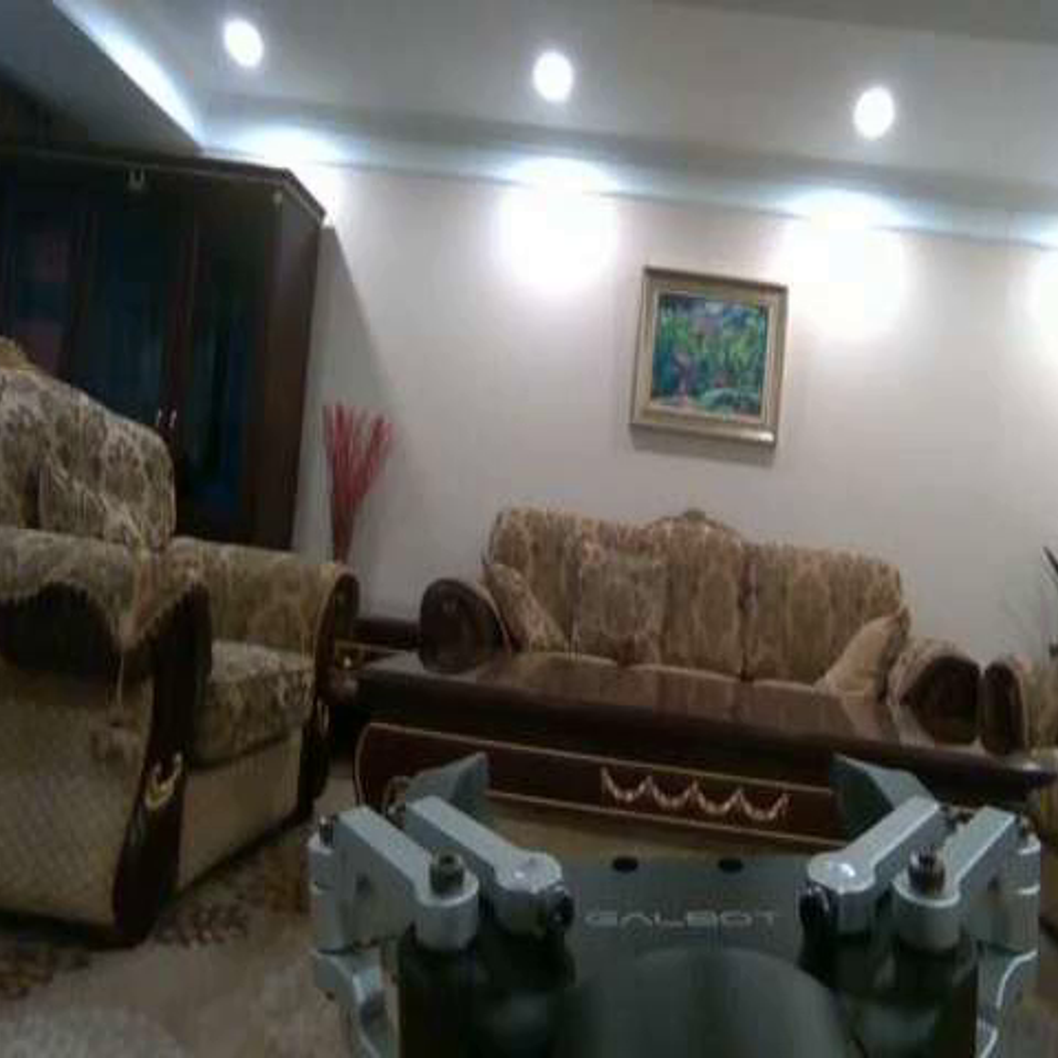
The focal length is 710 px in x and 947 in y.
**Estimate the framed painting's real width, not how big it looks in the image. A rough figure will do. Don't use digits.**
Seventy-seven centimetres

**Could you check which is nearer to the camera, the table or the framed painting?**
The table

**So how far away from us is the sofa in this picture? A rough figure will do. Don't use digits.**
Three hundred forty-one centimetres

